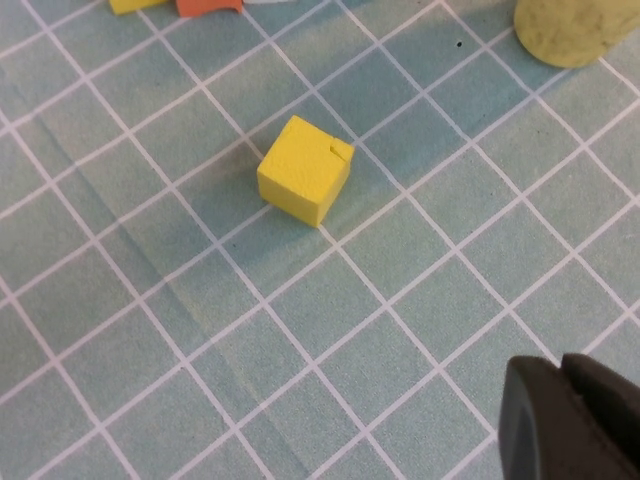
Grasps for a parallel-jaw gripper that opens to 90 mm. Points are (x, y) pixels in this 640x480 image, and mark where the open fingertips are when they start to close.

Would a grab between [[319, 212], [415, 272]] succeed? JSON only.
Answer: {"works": false, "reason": "finger_hits_object"}

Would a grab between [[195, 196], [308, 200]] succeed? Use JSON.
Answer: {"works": false, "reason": "finger_hits_object"}

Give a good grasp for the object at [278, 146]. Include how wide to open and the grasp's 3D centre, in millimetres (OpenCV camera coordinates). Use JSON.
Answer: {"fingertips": [[258, 157], [352, 210]], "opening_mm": 59, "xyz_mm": [-9, -35, 329]}

